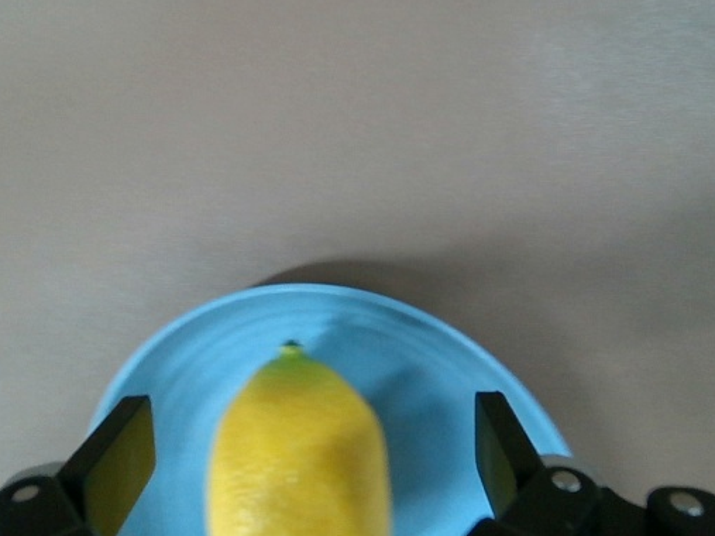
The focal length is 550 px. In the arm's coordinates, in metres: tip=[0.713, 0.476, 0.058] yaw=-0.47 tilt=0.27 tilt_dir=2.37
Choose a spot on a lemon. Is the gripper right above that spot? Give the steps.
Lemon: pixel (299, 461)
Going straight down, the gripper lands at: (318, 397)
Gap right in the image ≈ -0.002 m
Gap up in the image ≈ -0.014 m
Image right, in the arm's axes = (cos(yaw), sin(yaw)) = (cos(-0.47), sin(-0.47)) = (0.892, -0.453)
Image up, in the arm's axes = (-sin(yaw), cos(yaw)) = (0.453, 0.892)
Move = gap right × image right + gap up × image up = -0.002 × (0.892, -0.453) + (-0.014) × (0.453, 0.892) = (-0.008, -0.012) m
New position = tip + move = (0.713, 0.476) + (-0.008, -0.012) = (0.705, 0.464) m
Distance to move = √((-0.008)² + (-0.012)²) = 0.014 m
Lined up (within 0.02 m)? 0.014 < 0.02, so yes
